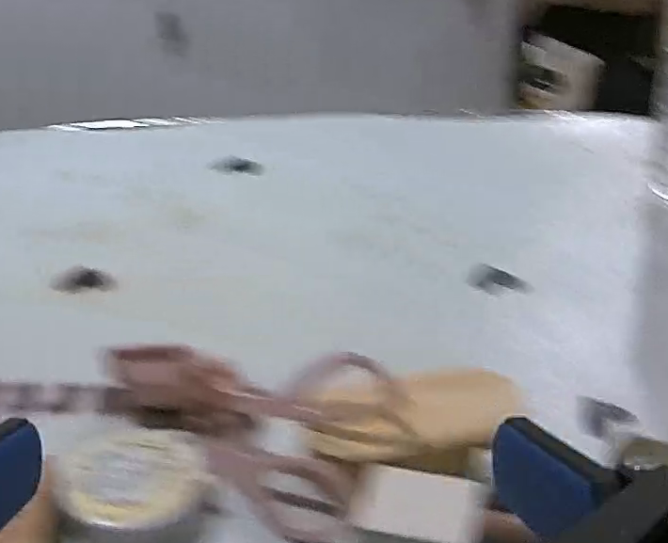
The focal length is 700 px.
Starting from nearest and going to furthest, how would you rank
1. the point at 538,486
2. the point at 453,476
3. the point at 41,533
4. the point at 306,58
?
1. the point at 538,486
2. the point at 41,533
3. the point at 453,476
4. the point at 306,58

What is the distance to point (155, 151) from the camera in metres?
0.551

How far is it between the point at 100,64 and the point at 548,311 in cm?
101.4

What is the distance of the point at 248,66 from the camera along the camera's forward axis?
1156 millimetres

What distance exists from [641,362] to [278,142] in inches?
13.59

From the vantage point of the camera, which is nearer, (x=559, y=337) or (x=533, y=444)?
(x=533, y=444)

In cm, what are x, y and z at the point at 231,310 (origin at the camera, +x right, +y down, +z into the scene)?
(-5.4, 2.0, 36.6)

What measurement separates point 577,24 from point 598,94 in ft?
0.395

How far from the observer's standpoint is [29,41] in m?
1.114

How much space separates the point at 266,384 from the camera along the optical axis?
0.317 meters

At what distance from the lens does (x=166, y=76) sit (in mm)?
1160

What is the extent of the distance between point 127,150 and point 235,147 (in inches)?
3.62

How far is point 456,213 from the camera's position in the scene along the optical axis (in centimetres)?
45.7

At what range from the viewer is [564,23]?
3.497 feet

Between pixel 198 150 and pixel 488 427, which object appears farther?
pixel 198 150

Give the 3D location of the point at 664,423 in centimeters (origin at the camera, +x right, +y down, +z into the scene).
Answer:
(15.1, 6.9, 28.7)

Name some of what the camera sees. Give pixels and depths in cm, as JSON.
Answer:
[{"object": "tin", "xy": [129, 487], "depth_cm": 24.0}, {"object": "white cube", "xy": [417, 515], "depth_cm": 22.7}]

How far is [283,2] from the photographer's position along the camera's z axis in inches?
43.53
